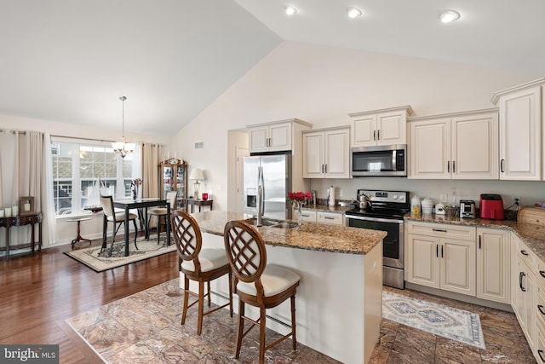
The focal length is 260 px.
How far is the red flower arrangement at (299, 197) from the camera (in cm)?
258.0
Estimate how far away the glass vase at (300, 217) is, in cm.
263.5
